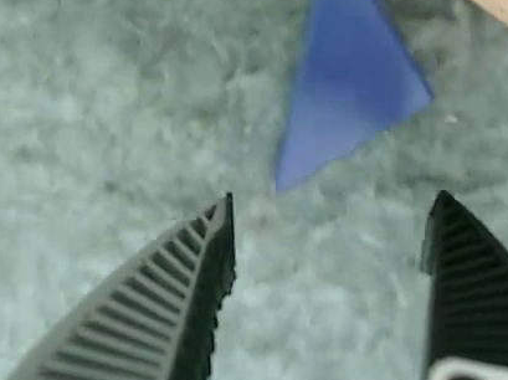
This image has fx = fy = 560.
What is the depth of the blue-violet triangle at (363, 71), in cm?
13.8
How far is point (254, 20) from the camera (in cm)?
14.1
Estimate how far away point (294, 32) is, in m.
0.142
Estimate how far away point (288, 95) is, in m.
0.148
